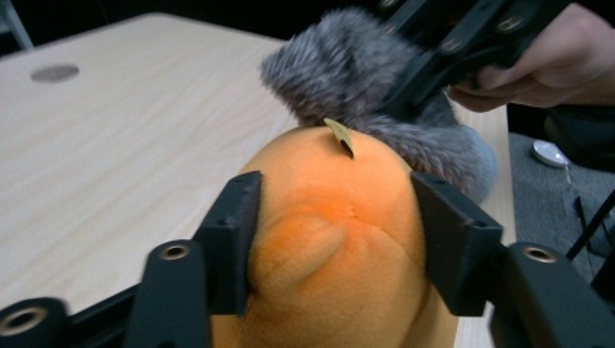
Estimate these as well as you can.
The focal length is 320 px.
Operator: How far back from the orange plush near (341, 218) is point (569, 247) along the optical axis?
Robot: 1.008 meters
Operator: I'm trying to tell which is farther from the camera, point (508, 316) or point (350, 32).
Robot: Point (350, 32)
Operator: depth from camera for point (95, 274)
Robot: 0.195 meters
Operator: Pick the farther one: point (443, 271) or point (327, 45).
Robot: Point (327, 45)
